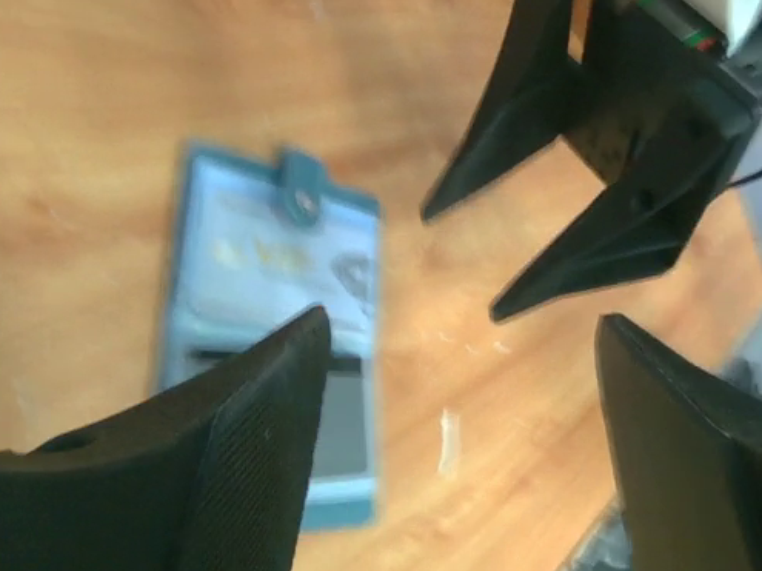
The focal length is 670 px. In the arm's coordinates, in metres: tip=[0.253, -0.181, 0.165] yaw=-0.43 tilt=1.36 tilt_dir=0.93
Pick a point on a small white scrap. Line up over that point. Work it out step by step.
Small white scrap: pixel (450, 427)
Where the gripper would land: (175, 397)
Gap right in the picture ≈ 0.150 m
Gap up in the picture ≈ 0.006 m, after correcting for the viewing angle (in raw pixels, the point is below the landing spot)
Picture right, in the arm's axes = (cos(yaw), sin(yaw)) = (cos(-0.43), sin(-0.43)) = (0.909, -0.417)
Picture up, in the arm's axes = (-sin(yaw), cos(yaw)) = (0.417, 0.909)
Move = gap right × picture right + gap up × picture up = 0.150 × (0.909, -0.417) + 0.006 × (0.417, 0.909) = (0.139, -0.057) m
Goal = tip + move = (0.253, -0.181) + (0.139, -0.057) = (0.392, -0.238) m
Distance to move = √(0.139² + (-0.057)²) = 0.150 m
Lined up before the move (within 0.02 m)? 0.150 ≥ 0.02, so no
